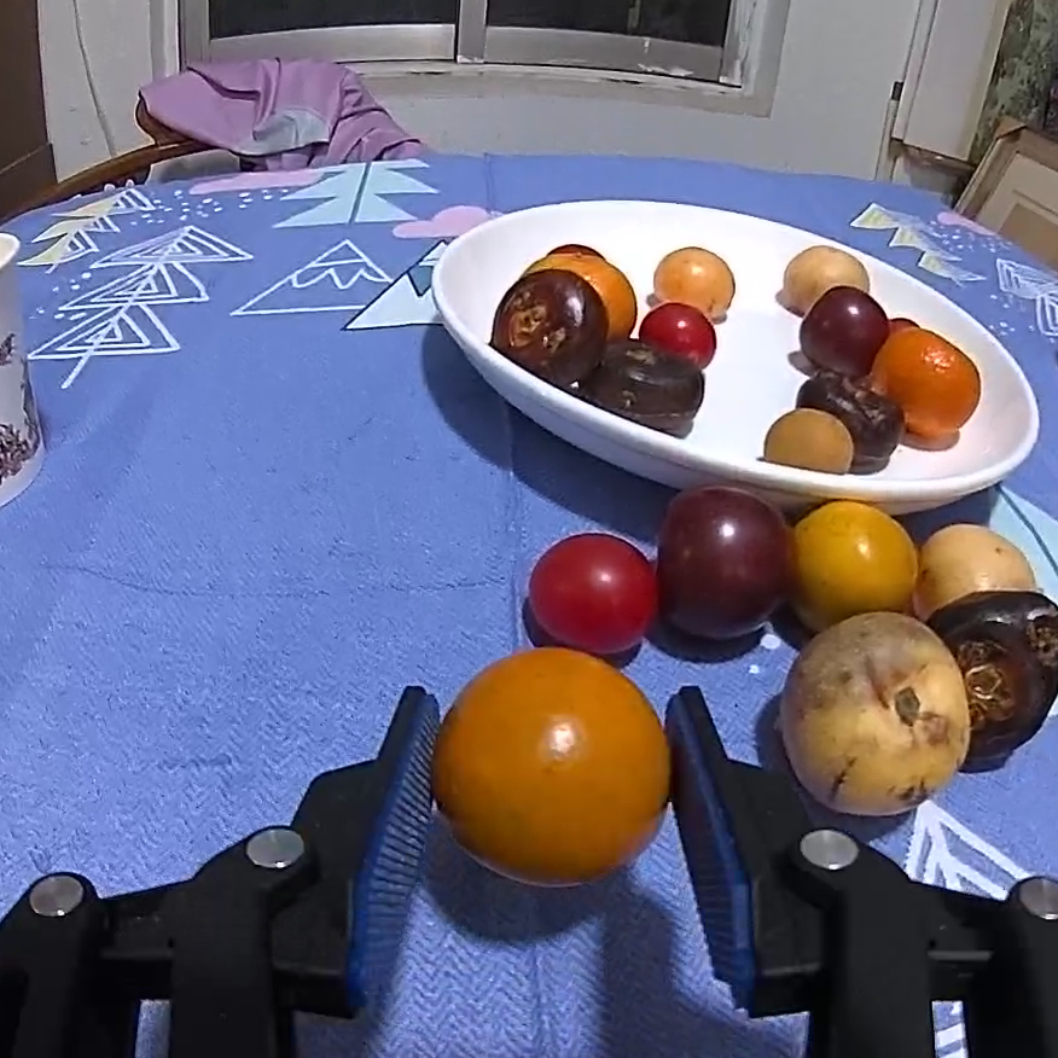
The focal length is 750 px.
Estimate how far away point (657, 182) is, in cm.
51.0
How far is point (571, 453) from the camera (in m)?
0.25
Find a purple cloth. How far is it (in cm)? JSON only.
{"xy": [282, 115], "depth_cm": 87.7}
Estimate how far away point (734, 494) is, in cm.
18.4
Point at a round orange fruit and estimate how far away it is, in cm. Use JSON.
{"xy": [550, 757], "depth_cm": 9.9}
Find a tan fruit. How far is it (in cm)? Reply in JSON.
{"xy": [872, 698], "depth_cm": 14.2}
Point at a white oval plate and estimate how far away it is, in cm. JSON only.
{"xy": [751, 376], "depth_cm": 29.6}
